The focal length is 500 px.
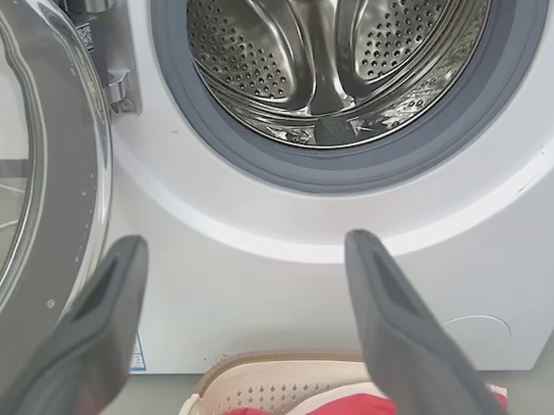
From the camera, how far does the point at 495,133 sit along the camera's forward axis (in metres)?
0.495

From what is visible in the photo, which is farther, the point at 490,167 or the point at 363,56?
the point at 363,56

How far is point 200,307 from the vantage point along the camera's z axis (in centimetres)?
59.4

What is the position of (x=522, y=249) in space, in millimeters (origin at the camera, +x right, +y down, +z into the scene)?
(273, 47, 555)

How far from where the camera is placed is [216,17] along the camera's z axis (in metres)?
0.781

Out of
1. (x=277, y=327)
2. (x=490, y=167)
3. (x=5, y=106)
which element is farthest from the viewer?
(x=277, y=327)

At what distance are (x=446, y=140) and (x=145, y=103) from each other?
0.295m

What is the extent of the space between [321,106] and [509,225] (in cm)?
42.8

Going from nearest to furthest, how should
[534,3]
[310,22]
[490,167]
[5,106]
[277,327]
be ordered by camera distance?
[5,106] → [534,3] → [490,167] → [277,327] → [310,22]

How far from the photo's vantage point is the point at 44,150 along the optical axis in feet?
1.085

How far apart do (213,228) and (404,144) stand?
21.9cm

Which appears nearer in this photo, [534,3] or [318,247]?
[534,3]

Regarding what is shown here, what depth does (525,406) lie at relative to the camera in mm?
674

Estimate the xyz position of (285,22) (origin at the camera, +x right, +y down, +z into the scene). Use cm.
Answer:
(1.2, -29.0, 78.4)

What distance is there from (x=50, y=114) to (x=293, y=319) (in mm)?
390

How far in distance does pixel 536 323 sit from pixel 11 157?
0.615 m

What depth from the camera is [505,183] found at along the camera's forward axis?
52.2 centimetres

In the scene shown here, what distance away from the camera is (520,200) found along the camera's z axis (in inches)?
20.25

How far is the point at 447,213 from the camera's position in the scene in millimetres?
541

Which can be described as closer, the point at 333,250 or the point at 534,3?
the point at 534,3

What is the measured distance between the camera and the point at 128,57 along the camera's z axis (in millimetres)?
440

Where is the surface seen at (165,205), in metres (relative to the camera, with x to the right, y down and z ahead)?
(-0.116, -0.001, 0.512)
